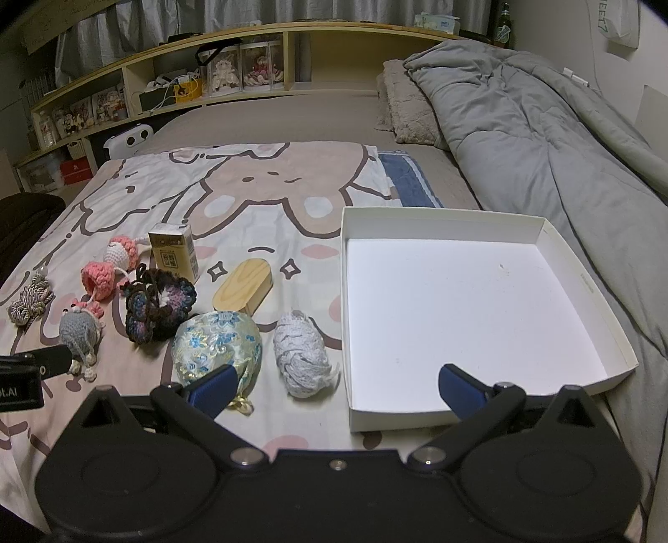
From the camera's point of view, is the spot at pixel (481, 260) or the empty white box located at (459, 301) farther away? The spot at pixel (481, 260).
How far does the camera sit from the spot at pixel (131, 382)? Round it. 25 centimeters.
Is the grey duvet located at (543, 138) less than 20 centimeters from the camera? No.
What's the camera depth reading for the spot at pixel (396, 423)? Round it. 23 centimeters.
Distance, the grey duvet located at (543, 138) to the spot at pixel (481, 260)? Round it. 40 centimeters.
